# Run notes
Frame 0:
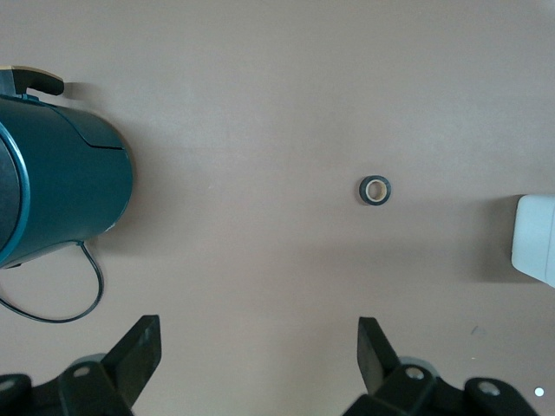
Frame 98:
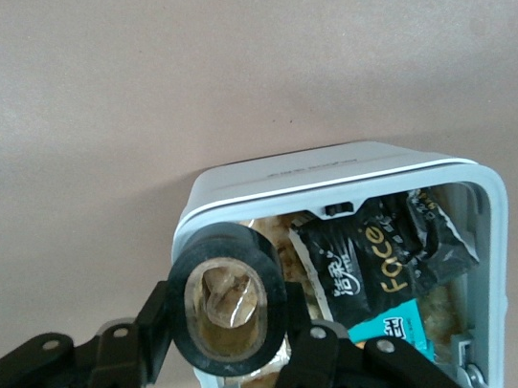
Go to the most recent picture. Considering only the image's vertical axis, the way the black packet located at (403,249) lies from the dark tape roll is up.
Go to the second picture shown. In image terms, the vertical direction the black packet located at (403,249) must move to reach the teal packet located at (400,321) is down.
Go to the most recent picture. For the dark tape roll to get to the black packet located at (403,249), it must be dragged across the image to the right.
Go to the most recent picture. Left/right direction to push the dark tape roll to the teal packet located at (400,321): right.
